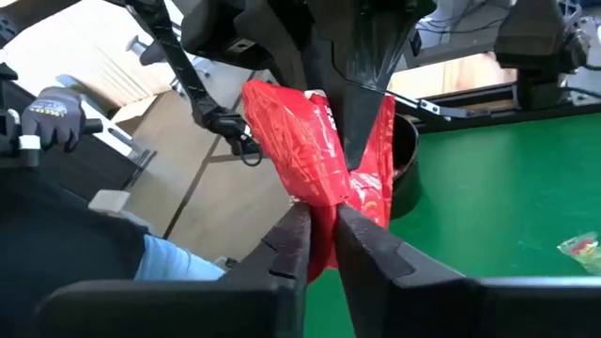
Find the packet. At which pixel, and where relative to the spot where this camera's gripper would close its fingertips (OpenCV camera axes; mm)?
(310, 149), offset (-7, -24, -11)

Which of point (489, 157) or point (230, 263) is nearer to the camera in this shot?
point (489, 157)

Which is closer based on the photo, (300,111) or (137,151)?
(300,111)

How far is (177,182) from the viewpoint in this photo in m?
2.625

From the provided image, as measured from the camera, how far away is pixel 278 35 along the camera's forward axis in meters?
0.137

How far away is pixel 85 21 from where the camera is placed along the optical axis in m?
3.509

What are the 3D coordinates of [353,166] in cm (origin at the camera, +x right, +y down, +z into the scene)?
(2.3, 0.0, 13.0)

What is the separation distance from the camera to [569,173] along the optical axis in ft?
1.302

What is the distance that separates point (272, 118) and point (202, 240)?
2.037 metres

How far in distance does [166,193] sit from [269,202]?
116.0 centimetres

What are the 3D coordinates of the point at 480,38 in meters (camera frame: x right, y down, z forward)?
(1.023, -0.716, 1.699)

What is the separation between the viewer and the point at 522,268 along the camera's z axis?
363 mm

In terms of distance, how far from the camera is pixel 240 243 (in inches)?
70.94

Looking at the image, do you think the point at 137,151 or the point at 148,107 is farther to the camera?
the point at 148,107

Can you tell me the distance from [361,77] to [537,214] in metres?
0.397

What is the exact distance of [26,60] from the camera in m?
3.443

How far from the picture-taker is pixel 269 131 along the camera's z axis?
105 mm

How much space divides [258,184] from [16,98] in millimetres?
2213
